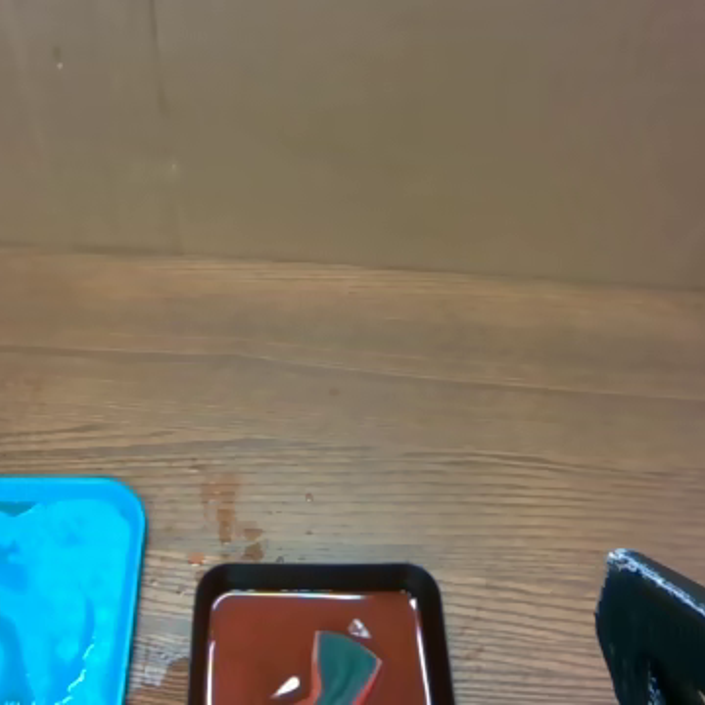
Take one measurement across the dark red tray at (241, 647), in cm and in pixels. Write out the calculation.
Actual size ≈ 19.4 cm
Opposite edges: (192, 633), (445, 633)
Size in pixels = 445 − 192 = 253 px
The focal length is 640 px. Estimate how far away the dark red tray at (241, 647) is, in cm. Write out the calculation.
Distance = focal length × actual size ÷ size in pixels = 640 × 19.4 ÷ 253 = 49.1 cm
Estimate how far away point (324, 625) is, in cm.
49.8
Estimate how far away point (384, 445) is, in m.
0.61
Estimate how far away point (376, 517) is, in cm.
56.2
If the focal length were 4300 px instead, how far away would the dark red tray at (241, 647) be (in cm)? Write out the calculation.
Distance = focal length × actual size ÷ size in pixels = 4300 × 19.4 ÷ 253 = 329.7 cm
